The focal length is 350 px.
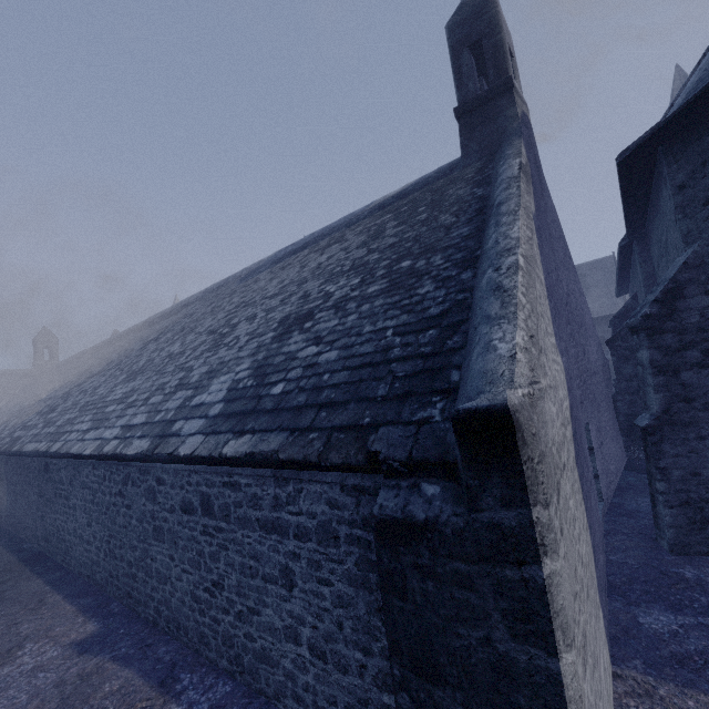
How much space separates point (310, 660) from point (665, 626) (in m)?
4.47

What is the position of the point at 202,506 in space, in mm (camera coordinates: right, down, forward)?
(-2152, 2152, 5008)

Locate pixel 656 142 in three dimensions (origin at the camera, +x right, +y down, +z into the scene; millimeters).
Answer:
(5705, -4009, 6699)

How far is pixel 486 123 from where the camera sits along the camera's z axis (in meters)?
8.06

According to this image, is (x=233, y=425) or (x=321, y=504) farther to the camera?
(x=233, y=425)

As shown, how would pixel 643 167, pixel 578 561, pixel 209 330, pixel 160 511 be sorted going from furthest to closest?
pixel 209 330, pixel 643 167, pixel 160 511, pixel 578 561

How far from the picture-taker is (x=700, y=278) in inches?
239

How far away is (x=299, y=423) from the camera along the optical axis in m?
4.02

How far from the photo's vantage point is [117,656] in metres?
5.28

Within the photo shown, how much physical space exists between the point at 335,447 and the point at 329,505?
67 cm

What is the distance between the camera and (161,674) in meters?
4.80

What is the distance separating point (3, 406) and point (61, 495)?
2711 cm

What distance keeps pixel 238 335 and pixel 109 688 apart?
19.2 ft

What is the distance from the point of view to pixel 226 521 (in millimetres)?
4648

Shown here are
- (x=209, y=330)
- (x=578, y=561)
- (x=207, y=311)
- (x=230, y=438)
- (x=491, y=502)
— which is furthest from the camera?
(x=207, y=311)

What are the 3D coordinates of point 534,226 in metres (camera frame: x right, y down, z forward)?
(2.49, -1.77, 4.89)

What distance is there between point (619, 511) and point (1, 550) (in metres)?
17.2

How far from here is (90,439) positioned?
316 inches

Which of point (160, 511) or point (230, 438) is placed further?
point (160, 511)

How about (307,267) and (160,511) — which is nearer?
(160,511)

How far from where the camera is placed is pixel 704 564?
18.5 feet

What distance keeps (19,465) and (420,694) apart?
49.8ft

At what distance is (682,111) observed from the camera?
18.7 feet
